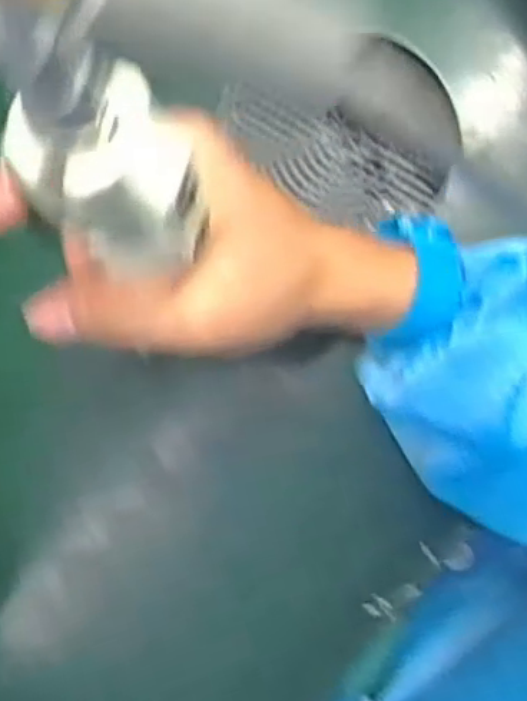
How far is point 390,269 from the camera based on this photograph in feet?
0.98

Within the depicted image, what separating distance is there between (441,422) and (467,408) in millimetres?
15

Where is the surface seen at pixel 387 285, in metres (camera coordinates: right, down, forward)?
(0.045, -0.024, 0.297)

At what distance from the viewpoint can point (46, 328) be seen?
279 millimetres

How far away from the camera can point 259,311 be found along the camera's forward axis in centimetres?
27.2

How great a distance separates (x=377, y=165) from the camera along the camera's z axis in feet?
1.28

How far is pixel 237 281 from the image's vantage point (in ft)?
0.88

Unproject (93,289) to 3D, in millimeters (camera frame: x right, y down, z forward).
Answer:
(-53, -21, 271)

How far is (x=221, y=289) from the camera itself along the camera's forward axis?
0.27m

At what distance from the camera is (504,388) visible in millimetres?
286

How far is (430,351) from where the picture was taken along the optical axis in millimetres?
294

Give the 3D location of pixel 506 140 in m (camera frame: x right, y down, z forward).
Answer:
(0.125, -0.108, 0.407)

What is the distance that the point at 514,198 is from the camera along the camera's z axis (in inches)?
16.00
